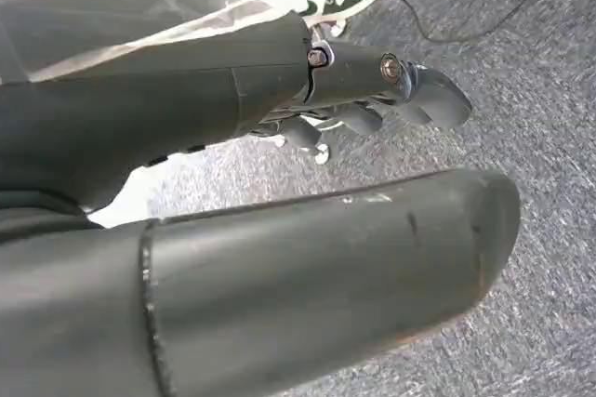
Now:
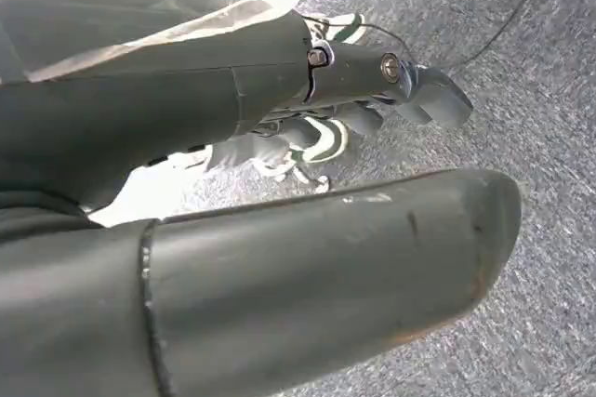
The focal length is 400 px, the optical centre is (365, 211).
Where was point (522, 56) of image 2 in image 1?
[536, 38]
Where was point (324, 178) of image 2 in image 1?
[324, 147]
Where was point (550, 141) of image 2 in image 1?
[556, 130]
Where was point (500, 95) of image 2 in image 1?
[510, 77]
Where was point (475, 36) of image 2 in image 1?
[490, 12]
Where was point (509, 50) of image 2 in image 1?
[523, 31]
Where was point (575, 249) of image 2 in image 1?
[568, 240]
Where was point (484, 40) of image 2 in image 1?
[499, 17]
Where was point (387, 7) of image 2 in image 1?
out of view
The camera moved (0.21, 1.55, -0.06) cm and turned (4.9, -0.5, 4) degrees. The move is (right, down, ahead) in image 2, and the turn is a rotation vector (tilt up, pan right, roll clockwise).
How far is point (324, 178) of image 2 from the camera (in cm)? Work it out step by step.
Match in image 1: (324, 147)
Lens distortion: small
Corrected for the turn = (324, 147) rotated by (-4.9, 0.5, -4) degrees = (325, 185)
Parallax in y = 185 - 178 = 7 px, too small to triangulate
Depth by eye ≈ 96.8 cm
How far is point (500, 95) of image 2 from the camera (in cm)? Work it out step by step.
Match in image 1: (510, 77)
Lens distortion: small
Corrected for the turn = (510, 77) rotated by (-4.9, 0.5, -4) degrees = (502, 104)
Parallax in y = 104 - 95 = 9 px, too small to triangulate
Depth by eye ≈ 68.4 cm
